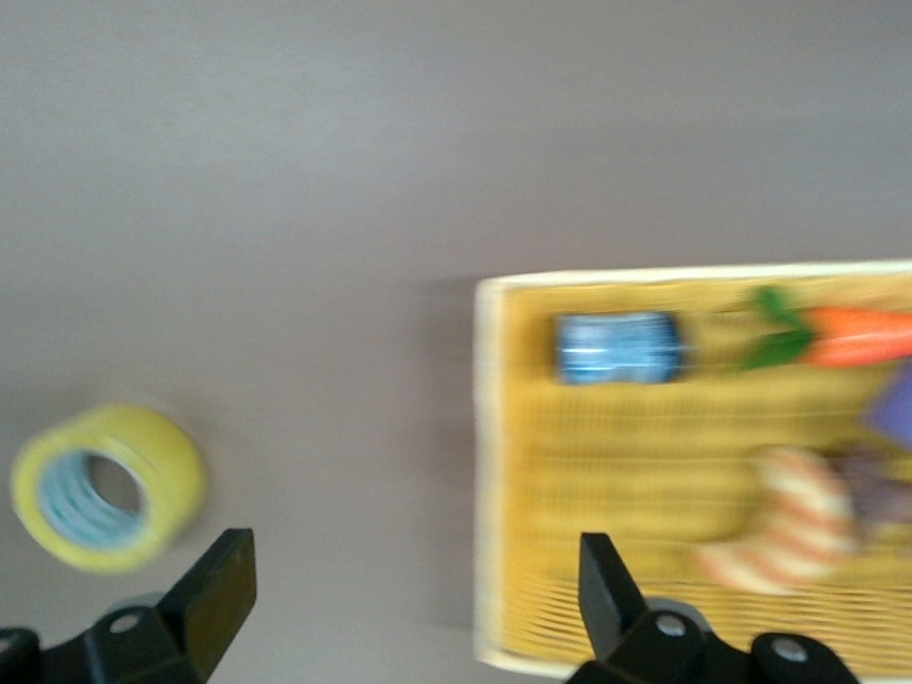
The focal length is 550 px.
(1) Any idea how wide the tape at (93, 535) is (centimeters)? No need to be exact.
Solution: 13
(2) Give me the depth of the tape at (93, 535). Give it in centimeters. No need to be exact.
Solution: 42
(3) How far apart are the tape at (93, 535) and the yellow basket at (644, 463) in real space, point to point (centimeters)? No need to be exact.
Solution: 42
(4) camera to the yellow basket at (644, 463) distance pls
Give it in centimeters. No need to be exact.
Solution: 41
